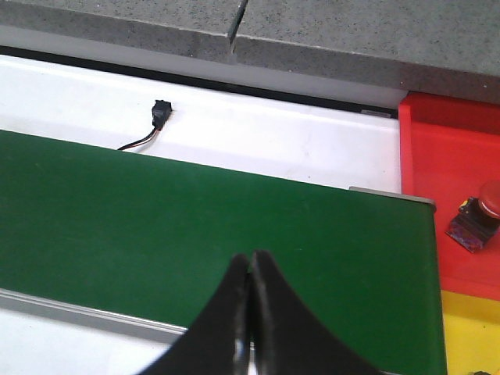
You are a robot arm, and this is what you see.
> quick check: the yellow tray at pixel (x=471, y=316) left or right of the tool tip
right
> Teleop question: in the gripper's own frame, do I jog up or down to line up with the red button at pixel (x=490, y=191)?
down
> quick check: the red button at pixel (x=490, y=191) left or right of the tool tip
right
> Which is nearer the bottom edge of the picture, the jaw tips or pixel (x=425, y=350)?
pixel (x=425, y=350)
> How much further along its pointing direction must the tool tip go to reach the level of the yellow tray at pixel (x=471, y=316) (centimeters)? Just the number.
19.4
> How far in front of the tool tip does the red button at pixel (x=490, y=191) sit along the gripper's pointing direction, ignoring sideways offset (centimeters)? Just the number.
23.1
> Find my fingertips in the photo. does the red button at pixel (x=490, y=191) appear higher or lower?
higher
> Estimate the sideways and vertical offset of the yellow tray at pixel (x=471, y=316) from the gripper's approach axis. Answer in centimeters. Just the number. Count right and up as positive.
[20.2, -17.4]
